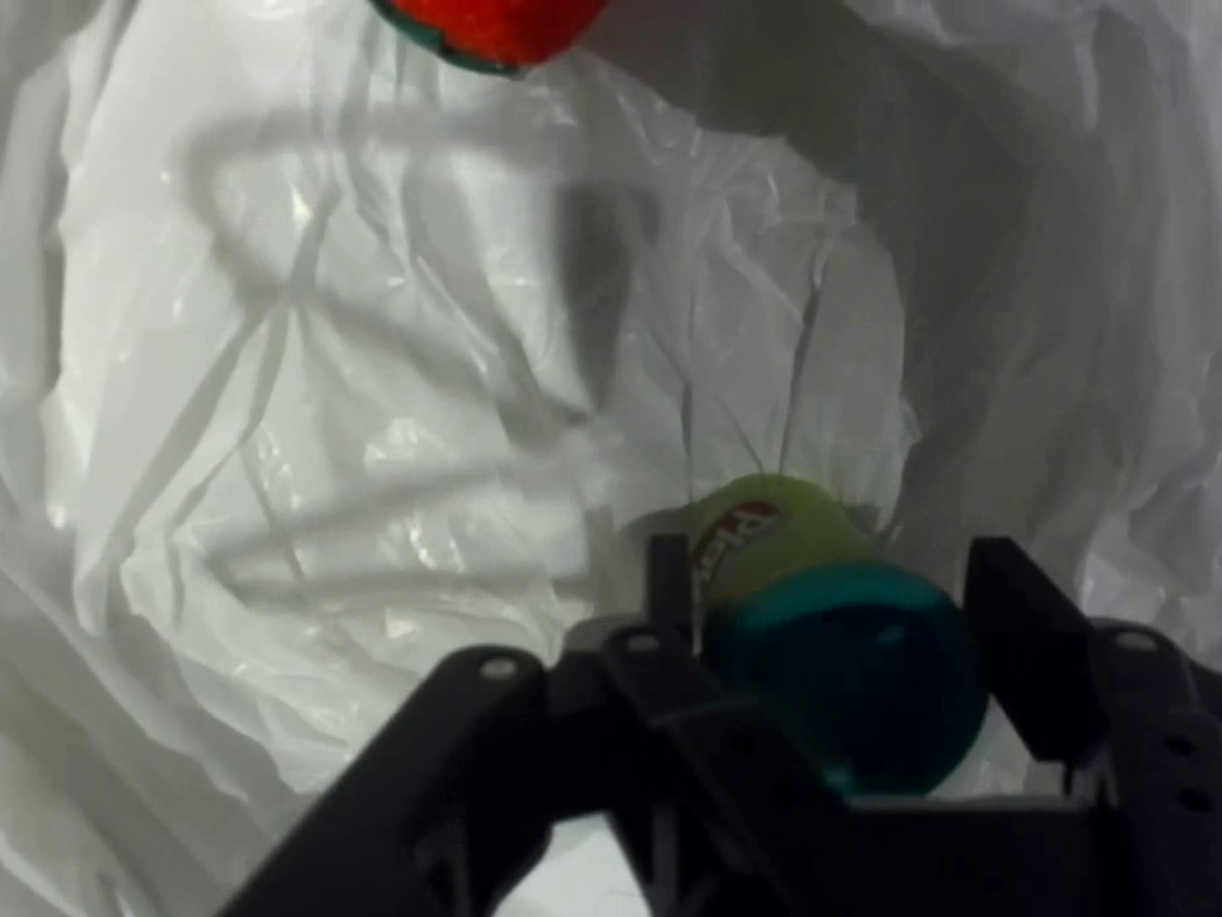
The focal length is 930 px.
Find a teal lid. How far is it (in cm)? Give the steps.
Location: (843, 645)
Endpoints: (776, 582), (962, 759)
Span in pixels = √((962 - 776)² + (759 - 582)²) = 257 px
True span ≈ 4.0 cm
Distance from the camera = focal length · true span / span in pixels = 930 · 4.0 / 257 = 14.5 cm
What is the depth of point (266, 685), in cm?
20.2
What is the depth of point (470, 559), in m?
0.199
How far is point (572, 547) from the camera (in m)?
0.200
